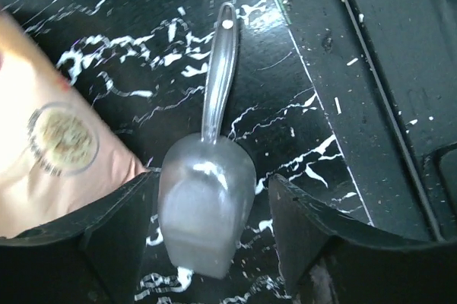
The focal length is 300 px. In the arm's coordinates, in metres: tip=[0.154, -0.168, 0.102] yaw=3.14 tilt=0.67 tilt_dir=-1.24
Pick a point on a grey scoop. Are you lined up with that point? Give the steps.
Grey scoop: at (207, 178)
Where the gripper would land if lowered straight down: (240, 143)
Offset right in the picture ≈ -0.018 m
Offset up in the picture ≈ -0.020 m
Picture right, in the arm's axes = (cos(yaw), sin(yaw)) = (cos(3.14), sin(3.14)) = (-1.000, 0.002)
Picture up, in the arm's axes = (-sin(yaw), cos(yaw)) = (-0.002, -1.000)
Move = offset right · picture right + offset up · picture up = -0.018 · (-1.000, 0.002) + (-0.020) · (-0.002, -1.000) = (0.018, 0.020) m
New position = tip + move = (0.154, -0.168) + (0.018, 0.020) = (0.172, -0.148) m
Length of the move = √(0.018² + 0.020²) = 0.027 m
Lined up (within 0.02 m)? 0.027 ≥ 0.02, so no
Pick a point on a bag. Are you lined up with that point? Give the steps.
Bag: at (47, 158)
Where the gripper would land if lowered straight down: (240, 143)
Offset right in the picture ≈ -0.113 m
Offset up in the picture ≈ 0.000 m
Picture right, in the arm's axes = (cos(yaw), sin(yaw)) = (cos(3.14), sin(3.14)) = (-1.000, 0.002)
Picture up, in the arm's axes = (-sin(yaw), cos(yaw)) = (-0.002, -1.000)
Move = offset right · picture right + offset up · picture up = -0.113 · (-1.000, 0.002) + 0.000 · (-0.002, -1.000) = (0.113, 0.000) m
New position = tip + move = (0.154, -0.168) + (0.113, 0.000) = (0.267, -0.168) m
Length of the move = √(0.113² + 0.000²) = 0.113 m
Lined up (within 0.02 m)? 0.113 ≥ 0.02, so no
